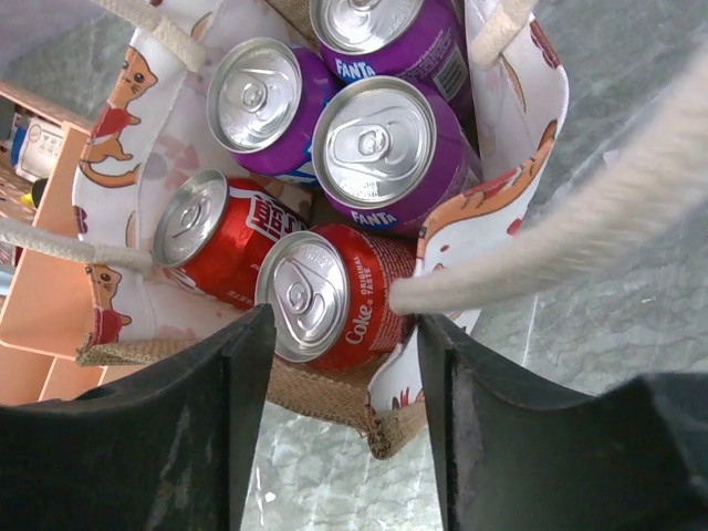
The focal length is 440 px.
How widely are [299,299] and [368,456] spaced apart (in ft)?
0.514

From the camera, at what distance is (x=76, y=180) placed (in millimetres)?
197

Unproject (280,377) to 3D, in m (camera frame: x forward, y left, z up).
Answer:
(0.174, 0.033, -0.046)

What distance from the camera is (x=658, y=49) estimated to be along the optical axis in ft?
0.777

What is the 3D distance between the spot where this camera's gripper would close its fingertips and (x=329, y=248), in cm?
3.4

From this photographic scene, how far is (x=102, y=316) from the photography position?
0.574ft

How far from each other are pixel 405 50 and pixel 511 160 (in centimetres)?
6.3

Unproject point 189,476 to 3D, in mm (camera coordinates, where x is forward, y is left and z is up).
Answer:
(79, 31, -39)

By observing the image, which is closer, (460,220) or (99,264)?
(460,220)

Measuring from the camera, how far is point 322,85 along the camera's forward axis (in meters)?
0.193

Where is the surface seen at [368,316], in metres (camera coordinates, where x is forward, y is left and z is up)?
(0.169, -0.003, -0.021)

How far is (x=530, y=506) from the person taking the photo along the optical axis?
0.198 ft

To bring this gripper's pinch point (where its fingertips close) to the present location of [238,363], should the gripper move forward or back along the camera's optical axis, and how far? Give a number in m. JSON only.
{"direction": "back", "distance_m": 0.039}

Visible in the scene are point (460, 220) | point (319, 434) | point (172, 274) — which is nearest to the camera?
point (460, 220)

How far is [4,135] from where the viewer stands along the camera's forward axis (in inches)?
17.01

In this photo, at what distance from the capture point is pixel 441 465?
11.0 cm

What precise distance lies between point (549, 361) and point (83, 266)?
34.4 cm

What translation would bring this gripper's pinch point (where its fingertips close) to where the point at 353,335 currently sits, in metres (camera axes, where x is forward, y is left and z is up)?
(0.019, 0.000, -0.012)

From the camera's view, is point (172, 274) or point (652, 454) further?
point (172, 274)

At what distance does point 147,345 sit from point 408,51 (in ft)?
0.534

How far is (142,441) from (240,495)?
60mm

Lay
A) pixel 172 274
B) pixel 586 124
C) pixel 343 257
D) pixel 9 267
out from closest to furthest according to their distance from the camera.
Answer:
pixel 343 257
pixel 172 274
pixel 586 124
pixel 9 267

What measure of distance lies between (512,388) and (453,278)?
52 millimetres

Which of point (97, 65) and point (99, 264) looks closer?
point (99, 264)

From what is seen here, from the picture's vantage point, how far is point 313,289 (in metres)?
0.175

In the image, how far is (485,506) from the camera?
0.074 metres

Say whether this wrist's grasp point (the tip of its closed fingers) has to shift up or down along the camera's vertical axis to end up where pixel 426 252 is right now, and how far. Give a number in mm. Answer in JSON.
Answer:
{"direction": "up", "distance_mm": 20}
